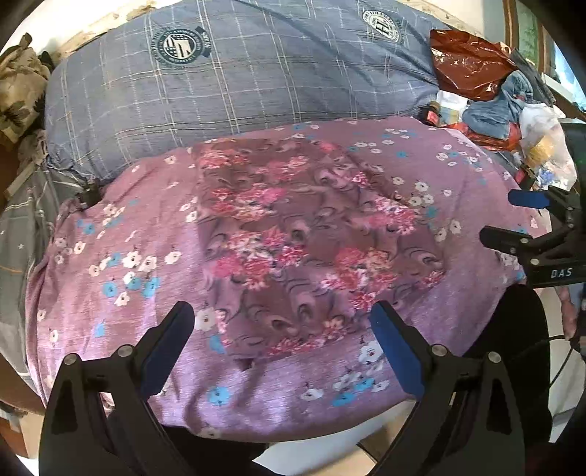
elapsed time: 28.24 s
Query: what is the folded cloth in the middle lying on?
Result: it's lying on a purple sheet with small white and blue flowers.
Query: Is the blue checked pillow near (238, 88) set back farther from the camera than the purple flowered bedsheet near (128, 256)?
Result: yes
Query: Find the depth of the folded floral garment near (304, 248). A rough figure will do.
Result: Seen from the camera, the folded floral garment near (304, 248) lies at a depth of 0.19 m.
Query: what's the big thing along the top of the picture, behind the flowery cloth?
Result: it's a blue checked cushion or pillow with round patches on it.
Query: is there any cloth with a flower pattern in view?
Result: yes, there's flowery cloth in the middle of the picture.
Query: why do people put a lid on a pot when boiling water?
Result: the lid keeps heat in so the water boils faster.
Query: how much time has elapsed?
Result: 28.24 seconds
